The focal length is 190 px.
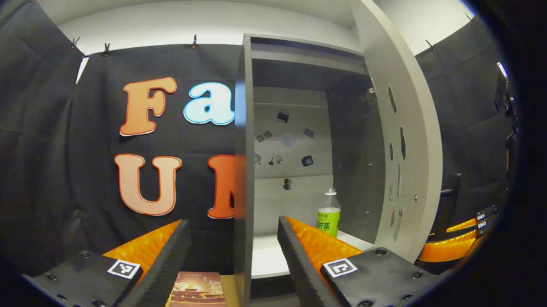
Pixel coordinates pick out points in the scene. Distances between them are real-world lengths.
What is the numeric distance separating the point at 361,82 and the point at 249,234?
22.82 inches

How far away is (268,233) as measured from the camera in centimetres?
62.3

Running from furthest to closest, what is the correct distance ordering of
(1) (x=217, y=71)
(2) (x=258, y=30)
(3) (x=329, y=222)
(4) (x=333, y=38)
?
(4) (x=333, y=38), (2) (x=258, y=30), (1) (x=217, y=71), (3) (x=329, y=222)

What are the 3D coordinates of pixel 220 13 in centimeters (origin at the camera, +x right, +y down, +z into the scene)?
(-35.5, -128.1, 107.9)

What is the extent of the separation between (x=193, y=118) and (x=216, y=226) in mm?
523

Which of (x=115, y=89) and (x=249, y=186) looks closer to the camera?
(x=249, y=186)

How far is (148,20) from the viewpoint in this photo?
0.832m

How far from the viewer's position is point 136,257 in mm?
76

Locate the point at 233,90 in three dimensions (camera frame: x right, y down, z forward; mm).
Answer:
(-175, -327, 806)

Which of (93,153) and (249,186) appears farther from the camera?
(93,153)

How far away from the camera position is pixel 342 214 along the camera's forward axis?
64.4cm

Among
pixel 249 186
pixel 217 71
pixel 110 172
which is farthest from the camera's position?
pixel 217 71

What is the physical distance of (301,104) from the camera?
0.712 metres

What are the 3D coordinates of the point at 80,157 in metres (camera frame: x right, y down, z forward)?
(-0.836, 0.059, 0.509)

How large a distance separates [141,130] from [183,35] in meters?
0.832

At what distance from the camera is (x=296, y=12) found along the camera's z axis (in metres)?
1.400

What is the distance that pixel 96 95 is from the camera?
0.565 metres

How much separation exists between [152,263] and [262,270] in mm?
373

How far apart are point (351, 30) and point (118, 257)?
2394mm

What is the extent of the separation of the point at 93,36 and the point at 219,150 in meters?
1.487

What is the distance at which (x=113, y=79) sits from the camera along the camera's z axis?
24.14 inches

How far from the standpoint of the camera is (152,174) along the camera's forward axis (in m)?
0.646
